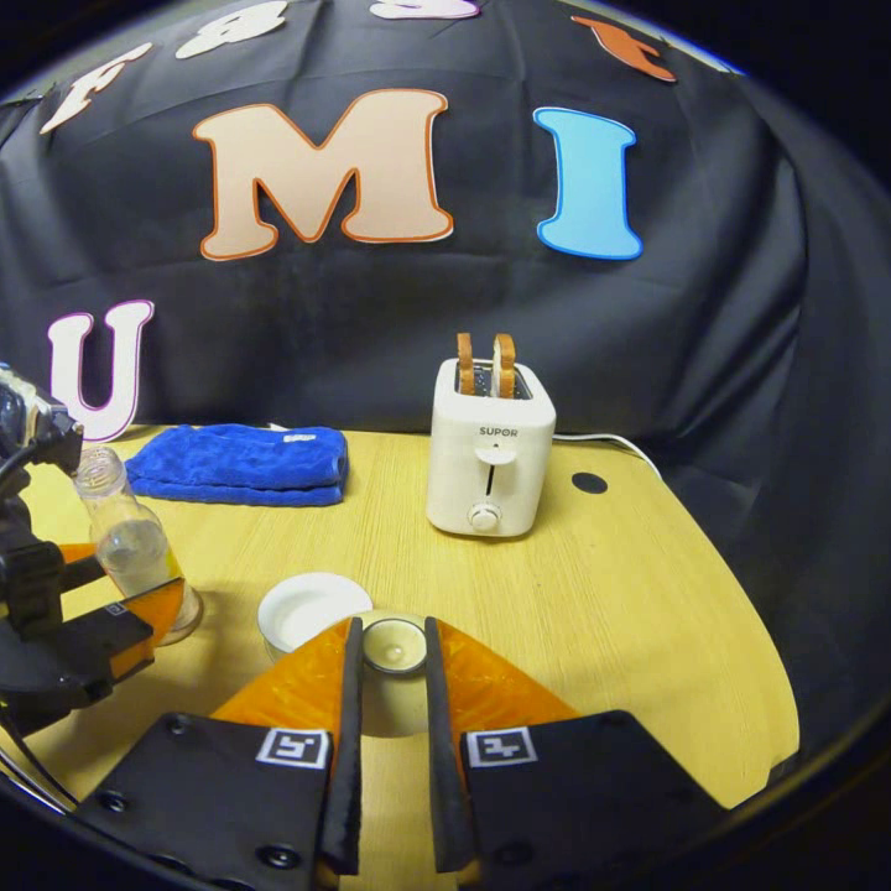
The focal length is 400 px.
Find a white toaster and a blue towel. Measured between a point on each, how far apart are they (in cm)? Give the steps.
White toaster: pixel (489, 431), depth ~ 37.7 cm
Blue towel: pixel (225, 462), depth ~ 55.6 cm
Difference across the image ~ 34.6 cm
Depth difference = 55.6 - 37.7 = 17.9 cm
Total distance = sqrt(difference across the image**2 + depth difference**2) = sqrt(34.6**2 + 17.9**2) = 39.0 cm
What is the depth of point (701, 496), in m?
0.624
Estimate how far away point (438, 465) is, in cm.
42.3
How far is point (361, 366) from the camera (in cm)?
65.1
